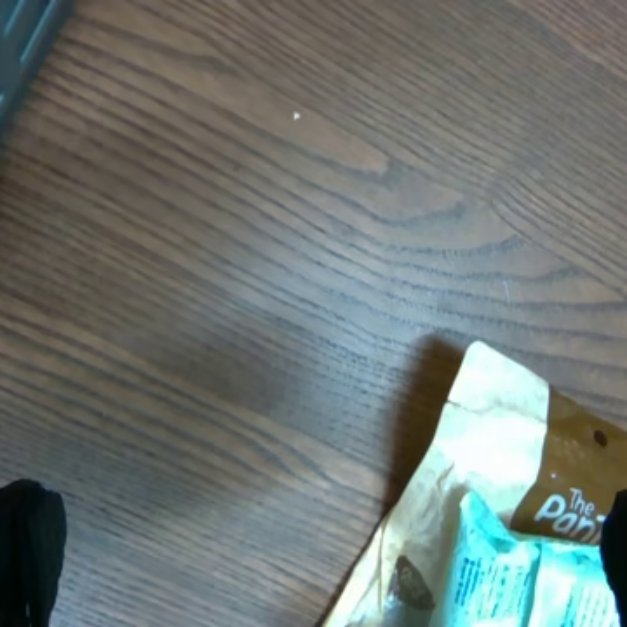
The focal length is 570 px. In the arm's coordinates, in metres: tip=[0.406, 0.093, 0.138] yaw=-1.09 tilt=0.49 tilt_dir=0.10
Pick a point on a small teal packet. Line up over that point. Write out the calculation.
Small teal packet: pixel (525, 580)
Going straight down, the gripper lands at: (256, 391)
Gap right in the picture: about 0.099 m
Gap up in the picture: about -0.067 m
Picture right, in the arm's axes = (cos(yaw), sin(yaw)) = (cos(-1.09), sin(-1.09)) = (0.462, -0.887)
Picture up, in the arm's axes = (-sin(yaw), cos(yaw)) = (0.887, 0.462)
Move = gap right * picture right + gap up * picture up = 0.099 * (0.462, -0.887) + (-0.067) * (0.887, 0.462) = (-0.014, -0.119) m
Goal = tip + move = (0.406, 0.093) + (-0.014, -0.119) = (0.392, -0.026) m
Distance to move = sqrt((-0.014)^2 + (-0.119)^2) = 0.120 m
Already lined up (within 0.02 m)? 0.120 >= 0.02, so no
